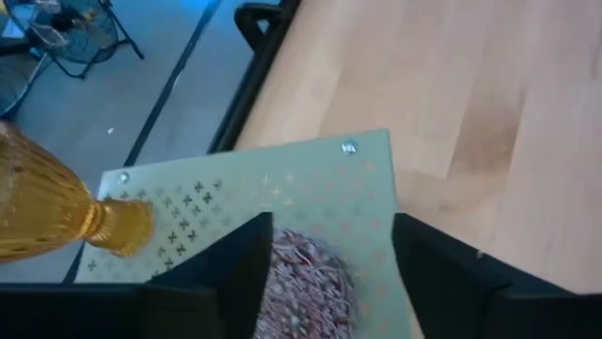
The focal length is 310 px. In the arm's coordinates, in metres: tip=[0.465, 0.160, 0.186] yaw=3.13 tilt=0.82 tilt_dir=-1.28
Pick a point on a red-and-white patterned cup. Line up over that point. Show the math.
Red-and-white patterned cup: pixel (306, 277)
Where the gripper would land: (355, 250)
Offset right in the image ~ -0.025 m
Offset up in the image ~ -0.012 m
Image right, in the arm's axes = (cos(yaw), sin(yaw)) = (cos(3.13), sin(3.13)) = (-1.000, 0.012)
Image up, in the arm's axes = (-sin(yaw), cos(yaw)) = (-0.012, -1.000)
Move = offset right * image right + offset up * image up = -0.025 * (-1.000, 0.012) + (-0.012) * (-0.012, -1.000) = (0.025, 0.012) m
New position = tip + move = (0.465, 0.160) + (0.025, 0.012) = (0.490, 0.172) m
Distance to move = sqrt(0.025**2 + 0.012**2) = 0.028 m
Lined up to begin with (within 0.02 m)? 0.028 >= 0.02, so no
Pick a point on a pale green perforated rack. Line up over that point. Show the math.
Pale green perforated rack: pixel (281, 192)
Where the gripper would land: (355, 250)
Offset right in the image ~ -0.040 m
Offset up in the image ~ 0.036 m
Image right, in the arm's axes = (cos(yaw), sin(yaw)) = (cos(3.13), sin(3.13)) = (-1.000, 0.012)
Image up, in the arm's axes = (-sin(yaw), cos(yaw)) = (-0.012, -1.000)
Move = offset right * image right + offset up * image up = -0.040 * (-1.000, 0.012) + 0.036 * (-0.012, -1.000) = (0.040, -0.036) m
New position = tip + move = (0.465, 0.160) + (0.040, -0.036) = (0.505, 0.124) m
Distance to move = sqrt(0.040**2 + (-0.036)**2) = 0.054 m
Lined up to begin with (within 0.02 m)? 0.054 >= 0.02, so no
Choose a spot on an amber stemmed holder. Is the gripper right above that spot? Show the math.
Amber stemmed holder: pixel (47, 207)
Where the gripper would land: (355, 250)
Offset right in the image ~ -0.132 m
Offset up in the image ~ 0.015 m
Image right, in the arm's axes = (cos(yaw), sin(yaw)) = (cos(3.13), sin(3.13)) = (-1.000, 0.012)
Image up, in the arm's axes = (-sin(yaw), cos(yaw)) = (-0.012, -1.000)
Move = offset right * image right + offset up * image up = -0.132 * (-1.000, 0.012) + 0.015 * (-0.012, -1.000) = (0.132, -0.017) m
New position = tip + move = (0.465, 0.160) + (0.132, -0.017) = (0.597, 0.143) m
Distance to move = sqrt(0.132**2 + (-0.017)**2) = 0.133 m
Lined up (within 0.02 m)? 0.133 >= 0.02, so no
